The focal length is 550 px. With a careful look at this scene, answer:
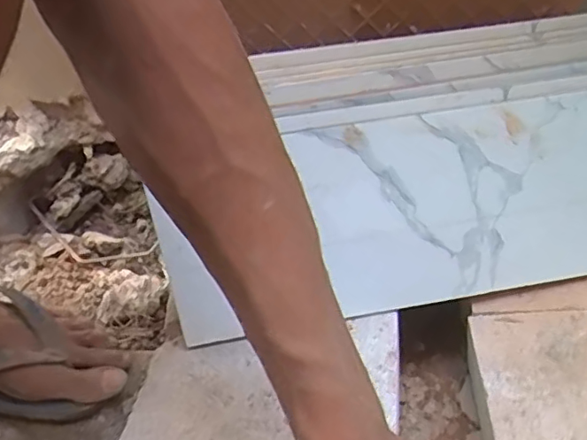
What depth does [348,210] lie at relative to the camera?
42.5 centimetres

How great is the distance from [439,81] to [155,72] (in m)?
0.27

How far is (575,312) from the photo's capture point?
43.3 cm

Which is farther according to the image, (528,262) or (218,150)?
(528,262)

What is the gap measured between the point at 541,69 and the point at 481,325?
8.30 inches

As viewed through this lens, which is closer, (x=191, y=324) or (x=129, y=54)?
(x=129, y=54)

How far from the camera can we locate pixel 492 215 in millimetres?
425

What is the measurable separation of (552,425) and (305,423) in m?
0.23

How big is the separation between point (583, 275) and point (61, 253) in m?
0.53

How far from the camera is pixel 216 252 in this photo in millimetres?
245

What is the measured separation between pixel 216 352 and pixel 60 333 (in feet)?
0.48

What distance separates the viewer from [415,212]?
42.3 cm

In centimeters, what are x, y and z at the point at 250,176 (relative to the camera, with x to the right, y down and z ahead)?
(-1.7, -1.8, 23.1)

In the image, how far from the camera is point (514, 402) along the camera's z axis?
15.27 inches

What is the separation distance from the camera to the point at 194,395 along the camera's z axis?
0.42 meters

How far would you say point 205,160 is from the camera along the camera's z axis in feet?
0.75

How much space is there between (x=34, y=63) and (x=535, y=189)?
0.54 meters

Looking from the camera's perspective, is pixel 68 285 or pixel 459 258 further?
pixel 68 285

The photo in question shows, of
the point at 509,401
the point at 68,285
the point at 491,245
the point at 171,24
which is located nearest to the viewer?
the point at 171,24

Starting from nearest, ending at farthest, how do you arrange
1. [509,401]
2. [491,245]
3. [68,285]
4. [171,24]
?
[171,24]
[509,401]
[491,245]
[68,285]

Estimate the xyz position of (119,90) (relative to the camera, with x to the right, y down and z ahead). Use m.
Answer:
(-0.069, -0.052, 0.234)

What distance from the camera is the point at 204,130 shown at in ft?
0.74

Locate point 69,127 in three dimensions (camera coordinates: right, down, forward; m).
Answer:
(-0.256, -0.106, 0.682)
